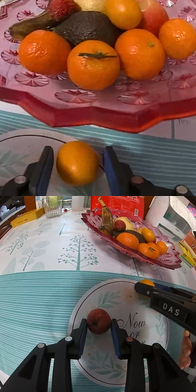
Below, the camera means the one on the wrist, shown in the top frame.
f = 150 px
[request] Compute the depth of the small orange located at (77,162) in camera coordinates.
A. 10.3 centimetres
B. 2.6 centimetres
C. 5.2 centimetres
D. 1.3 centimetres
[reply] A
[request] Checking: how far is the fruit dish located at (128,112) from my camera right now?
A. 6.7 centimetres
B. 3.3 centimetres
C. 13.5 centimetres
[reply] A
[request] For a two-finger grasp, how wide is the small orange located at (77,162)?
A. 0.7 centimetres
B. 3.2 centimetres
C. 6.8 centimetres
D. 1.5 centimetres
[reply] B
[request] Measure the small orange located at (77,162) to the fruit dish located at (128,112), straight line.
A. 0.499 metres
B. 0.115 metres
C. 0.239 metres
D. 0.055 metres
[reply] D
